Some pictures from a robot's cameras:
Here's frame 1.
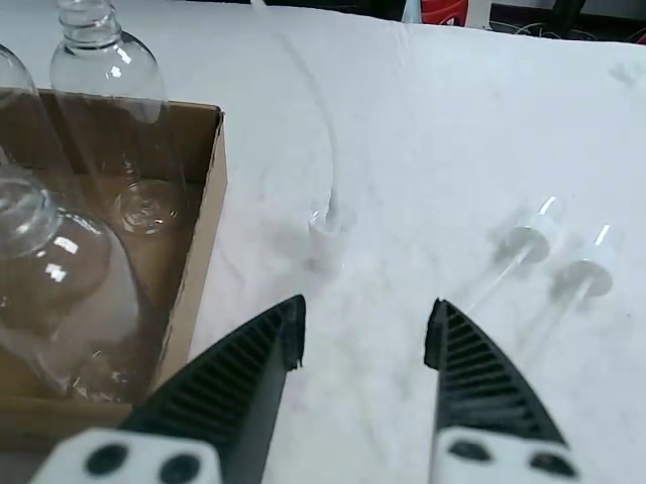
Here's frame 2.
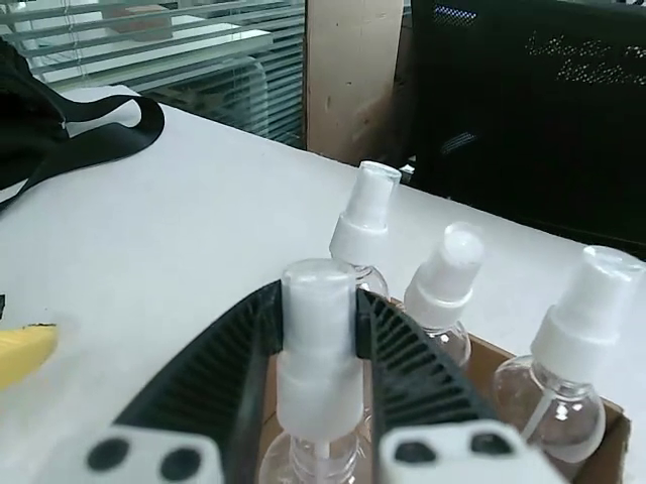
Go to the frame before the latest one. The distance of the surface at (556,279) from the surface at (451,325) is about 185 millimeters.
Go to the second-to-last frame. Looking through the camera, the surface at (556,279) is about 273 millimeters away.
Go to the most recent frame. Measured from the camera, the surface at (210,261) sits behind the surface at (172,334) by 77 millimeters.
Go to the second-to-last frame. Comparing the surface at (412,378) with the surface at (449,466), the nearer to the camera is the surface at (449,466).
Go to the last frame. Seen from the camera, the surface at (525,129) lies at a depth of 503 millimeters.
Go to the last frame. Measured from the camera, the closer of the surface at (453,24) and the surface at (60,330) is the surface at (60,330).
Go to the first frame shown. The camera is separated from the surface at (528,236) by 290 millimeters.
